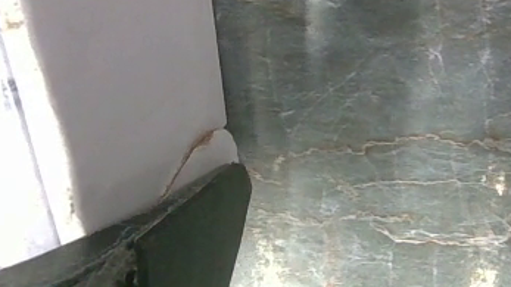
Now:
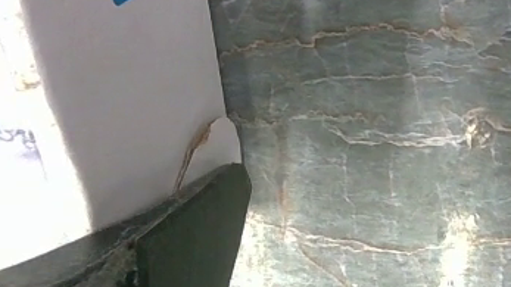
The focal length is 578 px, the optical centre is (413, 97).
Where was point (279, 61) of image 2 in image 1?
[331, 166]
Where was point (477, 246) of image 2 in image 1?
out of view
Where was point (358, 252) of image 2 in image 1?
out of view
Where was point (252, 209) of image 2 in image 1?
out of view
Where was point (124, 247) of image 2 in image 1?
on the gripper
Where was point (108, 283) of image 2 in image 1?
on the gripper
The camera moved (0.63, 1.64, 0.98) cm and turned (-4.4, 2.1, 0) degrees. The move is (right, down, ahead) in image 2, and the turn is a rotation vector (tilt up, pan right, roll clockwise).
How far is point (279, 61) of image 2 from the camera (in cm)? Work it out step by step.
Same point in image 1: (331, 166)
Lens distortion: small
Without the rotation = (331, 166) rotated by (4.4, -2.1, 0) degrees = (310, 122)
Disparity in y = 122 − 61 = 61 px
Pixels from centre = 122 − 97 = 25 px
Depth = (focal length × move down − pixels from centre × move ahead) ÷ disparity = (578 × 1.64 − 25 × 0.98) ÷ 61 = (947.92 − 24.5) ÷ 61 = 923.42 ÷ 61 = 15.1 cm
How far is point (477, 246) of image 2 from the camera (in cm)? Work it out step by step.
Same point in image 1: out of view, so can't triangulate
Depth by eye ≈ 17.4 cm
